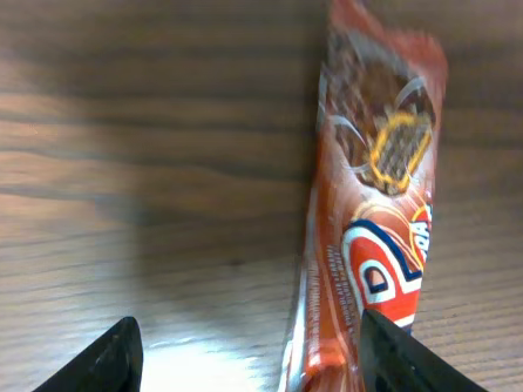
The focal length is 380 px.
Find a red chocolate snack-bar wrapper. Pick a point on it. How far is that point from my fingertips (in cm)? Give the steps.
Where the fingertips would meet: pixel (240, 349), depth ≈ 9.5 cm
Red chocolate snack-bar wrapper: pixel (384, 71), depth ≈ 12.8 cm
Forward = object depth − fingertip depth = 12.8 − 9.5 = 3.3 cm
Right of the fingertips ≈ 4.8 cm
Down from the fingertips ≈ -8.2 cm
Distance = √(forward² + right² + down²) = √(3.3² + 4.8² + (-8.2)²) = 10.1 cm
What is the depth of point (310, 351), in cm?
13.0
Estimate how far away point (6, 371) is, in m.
0.132
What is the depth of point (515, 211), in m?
0.148
